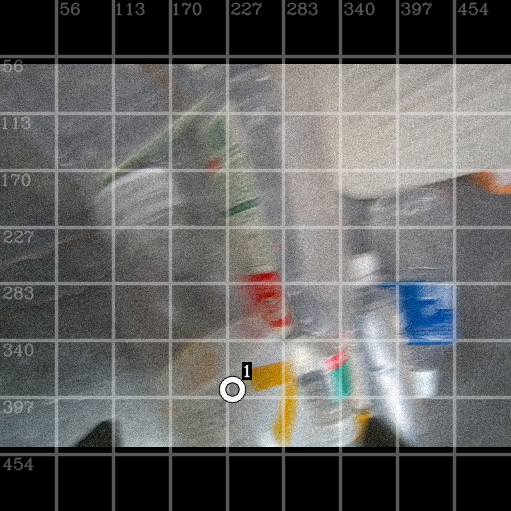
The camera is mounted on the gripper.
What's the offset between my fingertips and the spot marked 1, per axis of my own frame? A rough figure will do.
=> left 0cm, up 0cm and forward 2cm
